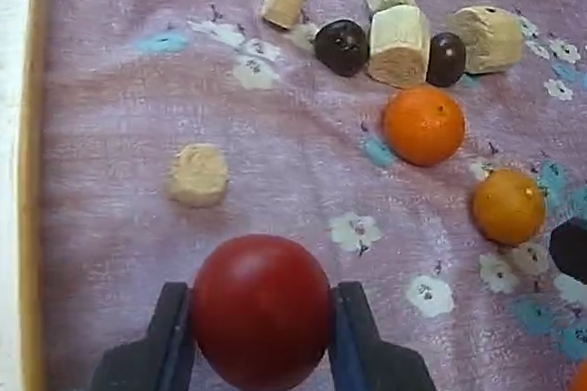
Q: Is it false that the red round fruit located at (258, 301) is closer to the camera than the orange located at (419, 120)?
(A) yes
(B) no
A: (B)
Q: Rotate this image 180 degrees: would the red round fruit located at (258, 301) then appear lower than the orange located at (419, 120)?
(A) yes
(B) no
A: (B)
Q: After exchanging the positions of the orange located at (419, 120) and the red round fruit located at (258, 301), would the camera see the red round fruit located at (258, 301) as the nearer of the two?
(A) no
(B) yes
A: (A)
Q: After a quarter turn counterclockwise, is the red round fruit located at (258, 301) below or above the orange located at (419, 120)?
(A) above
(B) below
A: (B)
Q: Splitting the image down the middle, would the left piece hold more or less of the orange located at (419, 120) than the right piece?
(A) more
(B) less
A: (B)
